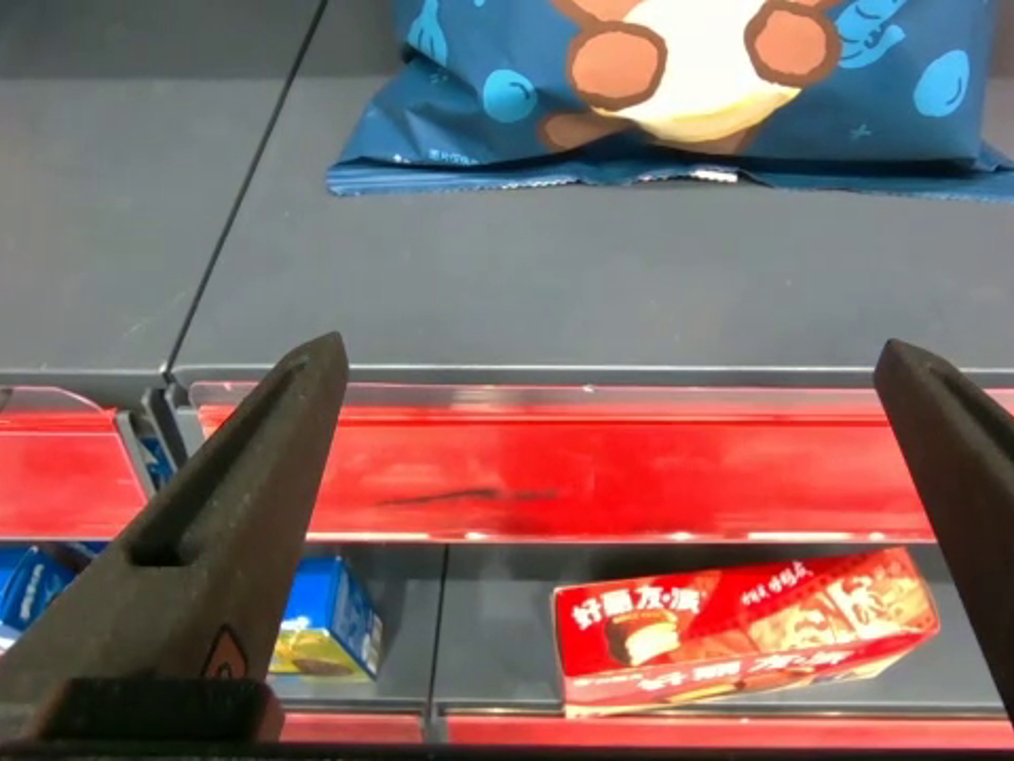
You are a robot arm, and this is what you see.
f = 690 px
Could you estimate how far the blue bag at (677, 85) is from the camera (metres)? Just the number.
0.178
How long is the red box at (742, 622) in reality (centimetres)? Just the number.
24.1
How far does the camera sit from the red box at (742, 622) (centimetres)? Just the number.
43.3
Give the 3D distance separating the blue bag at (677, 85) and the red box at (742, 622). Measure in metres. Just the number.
0.352
